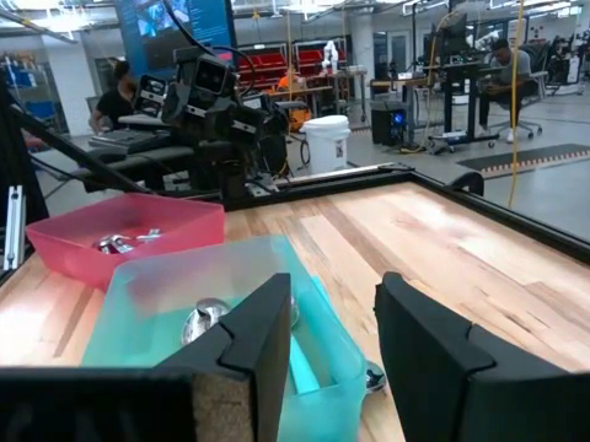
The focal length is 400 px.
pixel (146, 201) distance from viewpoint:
0.663 metres
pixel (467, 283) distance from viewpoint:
0.445 metres
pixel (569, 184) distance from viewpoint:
3.109 metres
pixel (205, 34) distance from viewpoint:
1.120 metres
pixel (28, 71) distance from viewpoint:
3.786 metres
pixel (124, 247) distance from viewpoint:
0.546 metres
